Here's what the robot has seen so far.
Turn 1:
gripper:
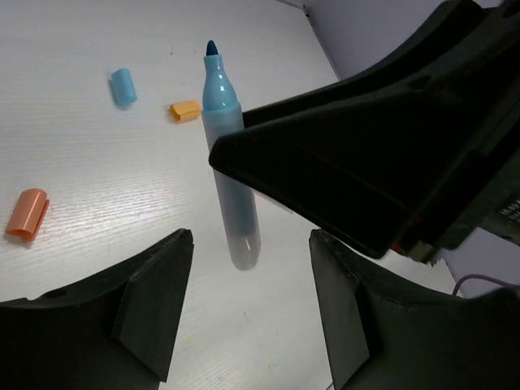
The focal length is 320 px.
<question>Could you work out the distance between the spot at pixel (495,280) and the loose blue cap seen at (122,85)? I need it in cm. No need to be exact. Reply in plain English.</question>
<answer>About 77 centimetres.</answer>
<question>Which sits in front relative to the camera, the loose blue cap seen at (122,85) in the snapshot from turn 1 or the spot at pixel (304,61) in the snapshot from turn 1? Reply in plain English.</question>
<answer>The loose blue cap seen at (122,85) in the snapshot from turn 1 sits closer.</answer>
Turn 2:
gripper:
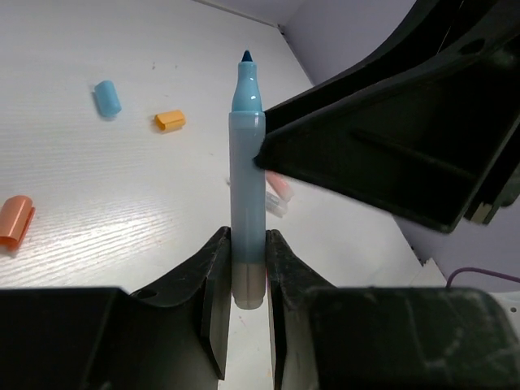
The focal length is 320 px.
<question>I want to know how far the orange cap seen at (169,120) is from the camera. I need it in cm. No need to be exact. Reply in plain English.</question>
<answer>Approximately 42 centimetres.</answer>
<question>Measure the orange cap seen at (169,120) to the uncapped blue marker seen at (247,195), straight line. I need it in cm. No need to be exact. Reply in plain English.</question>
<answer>Roughly 33 centimetres.</answer>
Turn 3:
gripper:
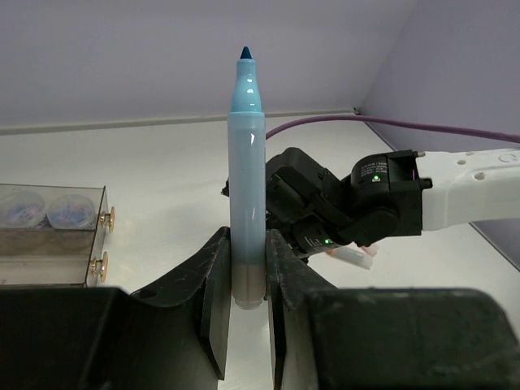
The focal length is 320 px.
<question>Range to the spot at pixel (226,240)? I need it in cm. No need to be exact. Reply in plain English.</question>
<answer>Roughly 13 centimetres.</answer>
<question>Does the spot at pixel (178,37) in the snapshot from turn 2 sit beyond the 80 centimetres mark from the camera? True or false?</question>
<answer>false</answer>
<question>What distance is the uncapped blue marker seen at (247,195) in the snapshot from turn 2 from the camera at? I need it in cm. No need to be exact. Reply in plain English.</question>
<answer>It's roughly 12 centimetres from the lens.</answer>
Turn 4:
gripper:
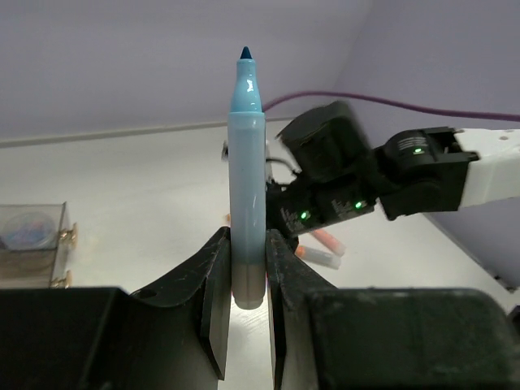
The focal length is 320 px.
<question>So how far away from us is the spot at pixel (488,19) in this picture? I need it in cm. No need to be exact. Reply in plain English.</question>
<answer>67 centimetres.</answer>
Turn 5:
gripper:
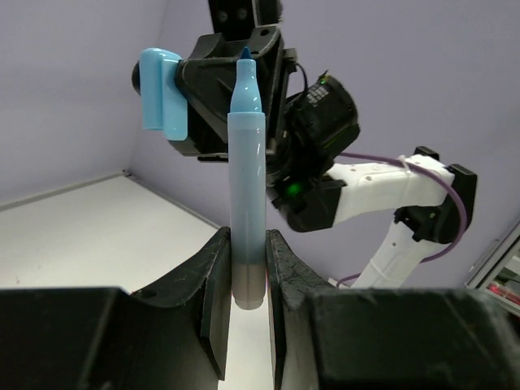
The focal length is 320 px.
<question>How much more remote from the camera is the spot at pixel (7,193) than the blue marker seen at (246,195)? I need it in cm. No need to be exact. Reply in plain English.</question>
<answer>Around 59 centimetres, I think.</answer>
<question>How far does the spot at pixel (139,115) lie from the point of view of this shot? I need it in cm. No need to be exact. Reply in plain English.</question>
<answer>I'd estimate 97 centimetres.</answer>
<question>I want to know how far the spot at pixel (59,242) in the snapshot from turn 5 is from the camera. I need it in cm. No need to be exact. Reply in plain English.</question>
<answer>Estimated at 65 centimetres.</answer>
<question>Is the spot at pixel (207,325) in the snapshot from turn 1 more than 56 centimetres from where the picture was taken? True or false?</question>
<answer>false</answer>
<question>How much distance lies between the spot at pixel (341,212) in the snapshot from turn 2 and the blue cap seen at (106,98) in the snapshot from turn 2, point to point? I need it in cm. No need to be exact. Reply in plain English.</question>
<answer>The distance is about 43 centimetres.</answer>
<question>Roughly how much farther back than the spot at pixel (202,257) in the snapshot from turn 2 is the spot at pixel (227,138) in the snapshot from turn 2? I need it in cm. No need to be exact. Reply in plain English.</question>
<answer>About 39 centimetres further away.</answer>
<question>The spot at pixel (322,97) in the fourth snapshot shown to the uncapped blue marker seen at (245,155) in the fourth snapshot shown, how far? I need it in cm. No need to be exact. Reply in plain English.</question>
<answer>Around 100 centimetres, point to point.</answer>
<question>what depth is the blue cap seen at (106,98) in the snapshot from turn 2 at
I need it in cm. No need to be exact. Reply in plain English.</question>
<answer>The blue cap seen at (106,98) in the snapshot from turn 2 sits about 37 centimetres away.</answer>
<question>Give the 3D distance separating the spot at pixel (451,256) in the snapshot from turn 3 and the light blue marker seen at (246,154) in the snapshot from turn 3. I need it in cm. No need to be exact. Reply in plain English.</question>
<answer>That's roughly 69 centimetres.</answer>
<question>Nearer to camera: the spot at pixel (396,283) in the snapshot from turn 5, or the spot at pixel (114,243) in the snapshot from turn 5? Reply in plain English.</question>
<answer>Closer: the spot at pixel (396,283) in the snapshot from turn 5</answer>
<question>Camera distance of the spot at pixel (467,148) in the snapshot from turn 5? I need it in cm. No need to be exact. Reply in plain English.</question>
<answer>The spot at pixel (467,148) in the snapshot from turn 5 sits about 70 centimetres away.</answer>
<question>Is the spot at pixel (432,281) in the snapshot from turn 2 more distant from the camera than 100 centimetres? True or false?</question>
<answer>false</answer>
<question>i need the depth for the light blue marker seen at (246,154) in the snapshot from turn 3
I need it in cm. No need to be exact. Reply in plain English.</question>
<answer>Roughly 12 centimetres.</answer>
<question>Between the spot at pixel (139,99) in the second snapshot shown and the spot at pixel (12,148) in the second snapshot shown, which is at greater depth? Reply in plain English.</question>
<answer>The spot at pixel (139,99) in the second snapshot shown is farther.</answer>
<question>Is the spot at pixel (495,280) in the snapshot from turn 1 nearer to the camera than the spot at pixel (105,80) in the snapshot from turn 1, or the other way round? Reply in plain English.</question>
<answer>The spot at pixel (105,80) in the snapshot from turn 1 is closest.</answer>
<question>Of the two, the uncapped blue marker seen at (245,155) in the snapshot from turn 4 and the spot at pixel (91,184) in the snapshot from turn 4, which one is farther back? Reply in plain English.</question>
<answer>I think the spot at pixel (91,184) in the snapshot from turn 4.</answer>
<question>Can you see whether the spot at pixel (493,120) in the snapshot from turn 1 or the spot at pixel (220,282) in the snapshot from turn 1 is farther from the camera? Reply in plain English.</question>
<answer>The more distant is the spot at pixel (220,282) in the snapshot from turn 1.</answer>
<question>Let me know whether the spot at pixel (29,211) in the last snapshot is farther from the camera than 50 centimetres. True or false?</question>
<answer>true</answer>
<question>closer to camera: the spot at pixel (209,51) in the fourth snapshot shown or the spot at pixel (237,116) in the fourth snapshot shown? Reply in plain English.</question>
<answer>The spot at pixel (237,116) in the fourth snapshot shown, by the look of it.</answer>
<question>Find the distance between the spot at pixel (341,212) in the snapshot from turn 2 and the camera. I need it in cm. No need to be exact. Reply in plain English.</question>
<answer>The camera is 61 centimetres from the spot at pixel (341,212) in the snapshot from turn 2.</answer>
